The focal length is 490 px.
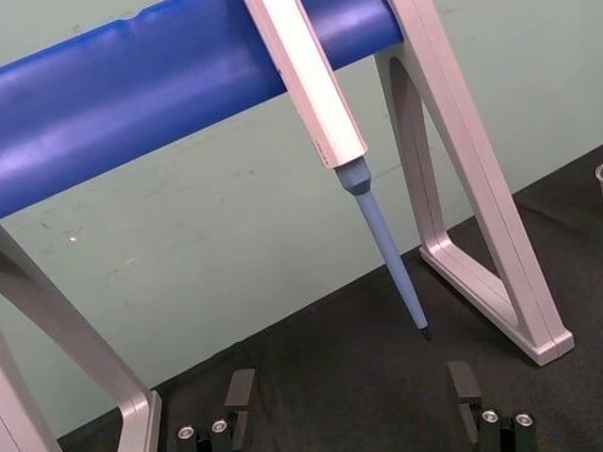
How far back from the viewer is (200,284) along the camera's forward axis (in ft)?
2.32

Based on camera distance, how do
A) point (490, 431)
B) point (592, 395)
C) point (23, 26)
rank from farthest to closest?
point (23, 26)
point (592, 395)
point (490, 431)

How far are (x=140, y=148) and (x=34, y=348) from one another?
539mm

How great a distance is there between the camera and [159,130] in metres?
0.26

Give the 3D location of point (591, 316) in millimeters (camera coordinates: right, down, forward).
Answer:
(172, 54, 279)

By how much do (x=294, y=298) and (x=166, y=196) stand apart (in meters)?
0.24

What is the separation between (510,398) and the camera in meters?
0.26

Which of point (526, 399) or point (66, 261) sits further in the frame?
point (66, 261)

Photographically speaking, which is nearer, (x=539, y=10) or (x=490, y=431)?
(x=490, y=431)

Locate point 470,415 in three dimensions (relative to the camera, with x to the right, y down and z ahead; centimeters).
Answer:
(5.0, 5.7, 14.4)

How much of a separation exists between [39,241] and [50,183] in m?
0.43

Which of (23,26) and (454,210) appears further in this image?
(454,210)

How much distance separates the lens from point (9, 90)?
254mm

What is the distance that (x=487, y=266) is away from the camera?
14.61 inches

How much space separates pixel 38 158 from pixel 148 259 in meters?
0.43

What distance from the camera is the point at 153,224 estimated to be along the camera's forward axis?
0.66 meters

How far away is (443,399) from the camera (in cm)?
28.2

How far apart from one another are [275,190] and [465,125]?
453mm

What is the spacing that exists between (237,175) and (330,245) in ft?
0.57

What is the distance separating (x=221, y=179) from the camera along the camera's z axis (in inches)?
26.10

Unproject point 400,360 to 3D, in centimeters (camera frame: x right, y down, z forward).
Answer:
(6.6, 8.9, 32.3)

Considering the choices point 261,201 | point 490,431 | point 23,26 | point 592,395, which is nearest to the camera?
point 490,431

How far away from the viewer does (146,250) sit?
670mm
